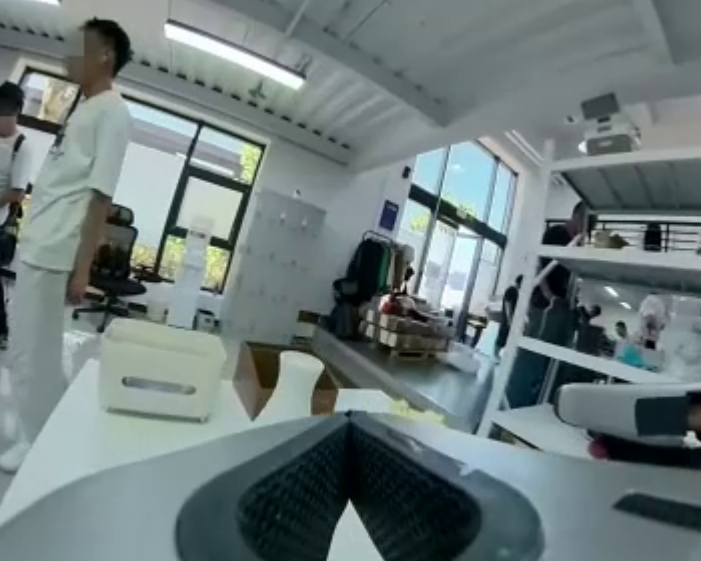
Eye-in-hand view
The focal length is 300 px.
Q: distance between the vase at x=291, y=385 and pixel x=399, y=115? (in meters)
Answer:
Approximately 3.273 meters
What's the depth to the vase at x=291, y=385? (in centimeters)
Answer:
Approximately 37.1 centimeters
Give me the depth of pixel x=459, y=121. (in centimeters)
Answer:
Approximately 243.3 centimeters
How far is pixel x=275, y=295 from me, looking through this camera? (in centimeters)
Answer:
Approximately 353.9 centimeters
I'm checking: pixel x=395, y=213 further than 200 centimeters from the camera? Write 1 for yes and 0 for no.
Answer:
1
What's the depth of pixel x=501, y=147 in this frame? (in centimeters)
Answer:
Approximately 586.7 centimeters
